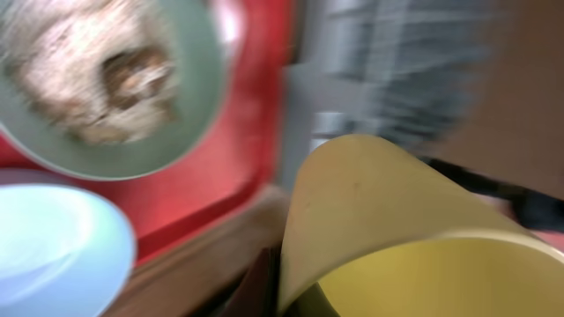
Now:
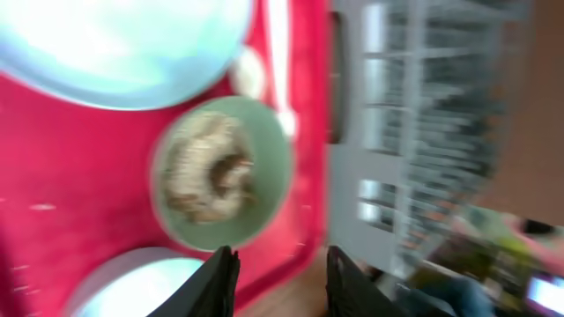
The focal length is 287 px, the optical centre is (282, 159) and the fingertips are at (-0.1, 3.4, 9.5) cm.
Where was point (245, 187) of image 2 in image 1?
[162, 101]
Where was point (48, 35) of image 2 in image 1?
out of view
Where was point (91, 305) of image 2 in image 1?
out of view
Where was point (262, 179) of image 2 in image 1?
[188, 91]
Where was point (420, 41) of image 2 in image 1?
out of view
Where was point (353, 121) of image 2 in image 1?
[317, 37]
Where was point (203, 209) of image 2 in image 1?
[93, 122]
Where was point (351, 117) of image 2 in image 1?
[314, 31]
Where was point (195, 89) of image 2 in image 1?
out of view
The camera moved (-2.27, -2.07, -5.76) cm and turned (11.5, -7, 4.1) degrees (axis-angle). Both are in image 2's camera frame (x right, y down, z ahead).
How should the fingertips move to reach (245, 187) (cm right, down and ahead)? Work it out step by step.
In image 1: (162, 101)
Lens distortion: small
With the camera's turn undone = (162, 101) rotated by (-11.5, 7, -4.1) degrees = (201, 168)
Shift in x = 201 - 245 = -44 px
Pixels from centre = 201 - 282 = -81 px
Depth = (focal length * move right - pixels from centre * move ahead) / shift = (287 * (-2.27) - (-81) * (-5.76)) / (-44) = (-651.49 - 466.56) / (-44) = -1118.05 / (-44) = 25.4 cm
Right of the camera = (x - centre x) * depth / focal length = (245 - 282) * 25.4 / 287 = -3.3 cm
Down from the camera = (y - centre y) * depth / focal length = (187 - 159) * 25.4 / 287 = 2.5 cm
From the fingertips = (right, down, depth) - fingertips = (-3.3, 2.5, 25.4) - (-0.1, 3.4, 9.5) = (-3.2, -0.9, 15.9) cm
Would the fingertips close on that exact spot? no
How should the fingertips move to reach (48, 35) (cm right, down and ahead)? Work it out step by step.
In image 1: out of view, so can't triangulate
Depth by eye ≈ 16.1 cm
Right of the camera ≈ -13.4 cm
Down from the camera ≈ -7.0 cm
From the fingertips = (right, down, depth) - fingertips = (-13.4, -7.0, 16.1) - (-0.1, 3.4, 9.5) = (-13.3, -10.4, 6.6) cm
Would the fingertips close on that exact spot? no
